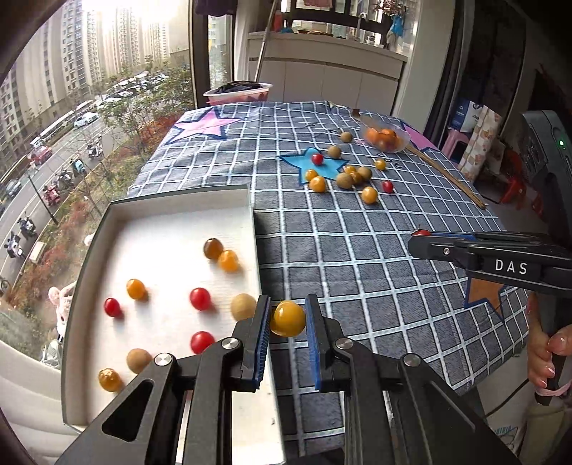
[request] How far from the spot at (430, 92) is the spot at (451, 330)? Use inches. Round it.
[reply] I'd say 68 inches.
[request] Tell me how far into the scene the spot at (317, 407) sits, measured from the camera. Use inches. Round it.
[reply] The spot at (317, 407) sits about 6 inches away.
[request] What's the camera-distance offset of the spot at (294, 69) beyond the spot at (437, 365)? Use inches. Round it.
[reply] The gap is 43 inches.
[request] Could you check which is nearer to the camera, the spot at (451, 330) or the spot at (451, 127)?
[reply] Looks like the spot at (451, 330).
